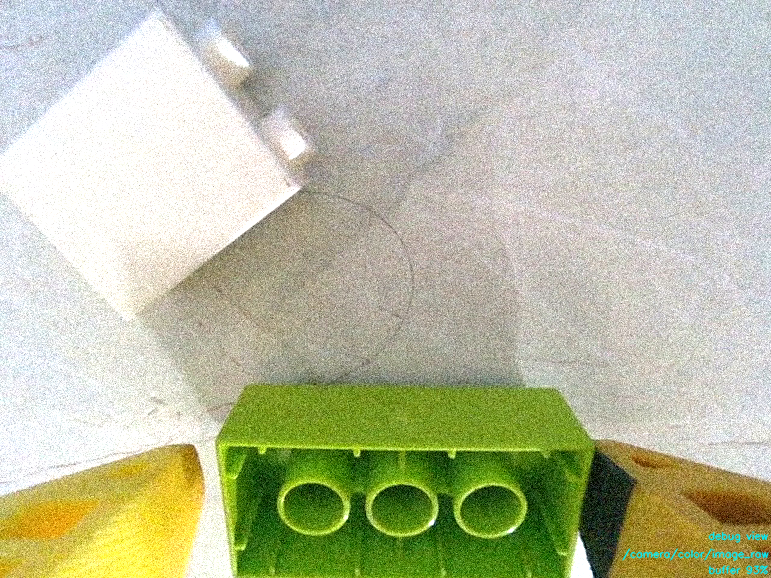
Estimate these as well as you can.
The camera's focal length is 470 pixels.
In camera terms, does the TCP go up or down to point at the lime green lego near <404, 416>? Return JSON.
{"result": "up"}

